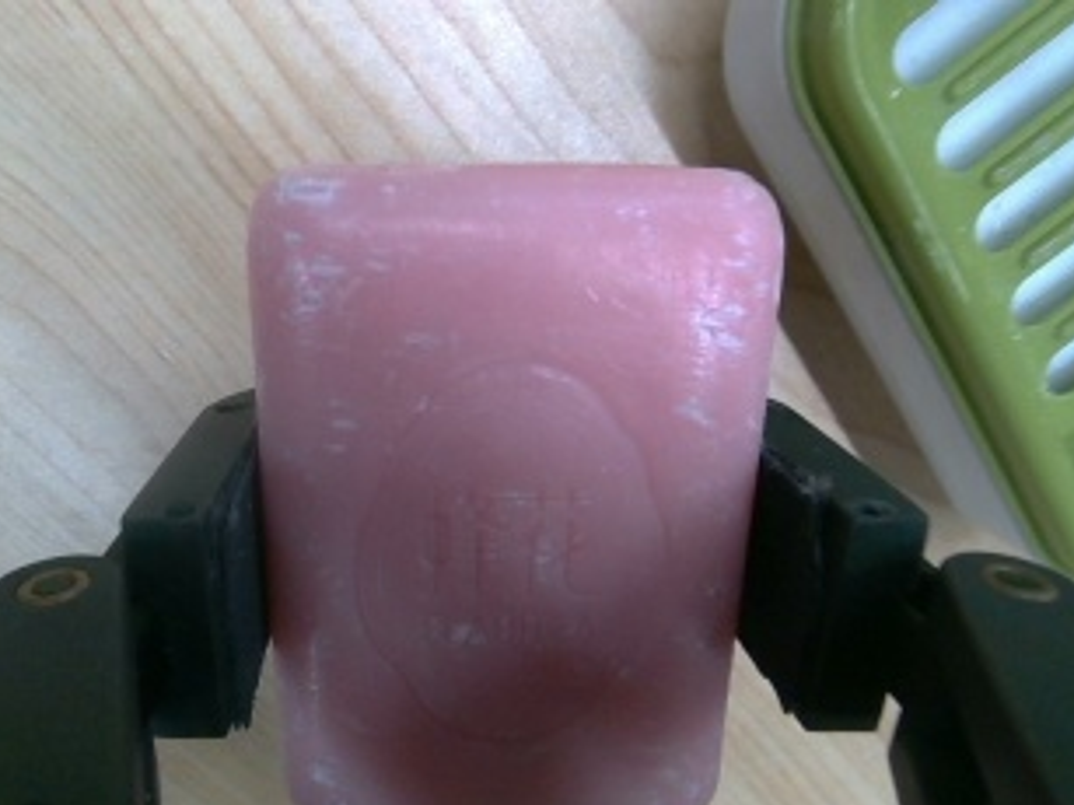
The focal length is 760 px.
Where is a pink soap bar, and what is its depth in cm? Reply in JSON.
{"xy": [516, 313], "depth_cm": 7.2}
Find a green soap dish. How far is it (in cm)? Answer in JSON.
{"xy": [963, 127], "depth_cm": 12.3}
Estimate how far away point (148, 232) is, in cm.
12.9
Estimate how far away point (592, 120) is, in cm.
13.1
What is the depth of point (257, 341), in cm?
7.7
